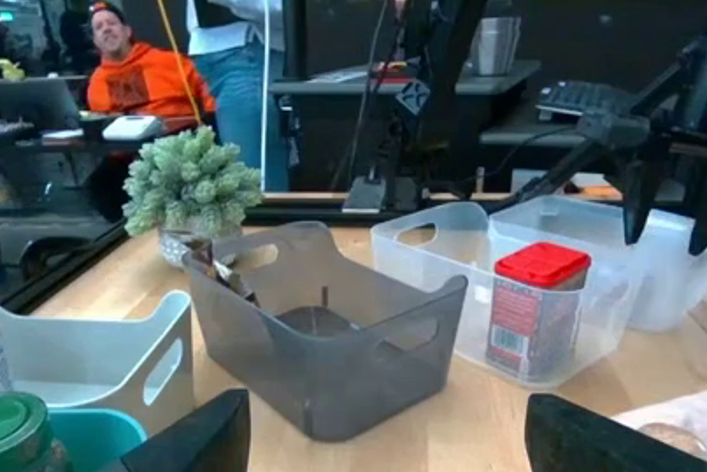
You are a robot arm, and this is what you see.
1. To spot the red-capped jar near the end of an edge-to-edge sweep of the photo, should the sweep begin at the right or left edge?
left
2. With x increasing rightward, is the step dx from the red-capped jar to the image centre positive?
no
